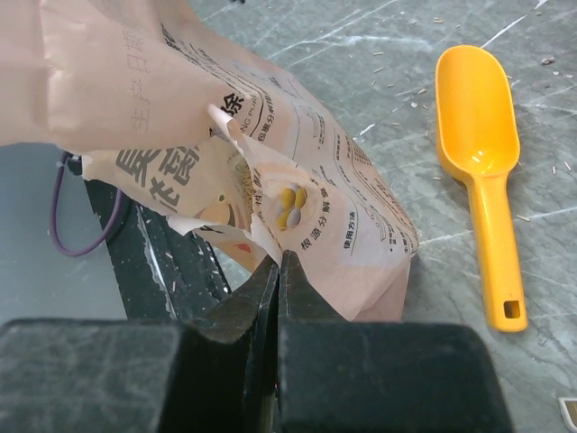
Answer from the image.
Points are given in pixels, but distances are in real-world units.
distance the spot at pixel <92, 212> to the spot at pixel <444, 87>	0.436 meters
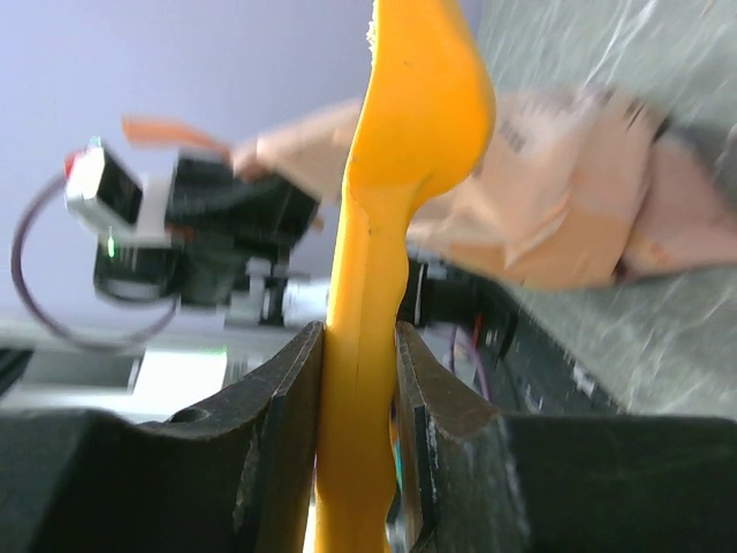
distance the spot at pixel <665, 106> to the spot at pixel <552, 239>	0.144 meters
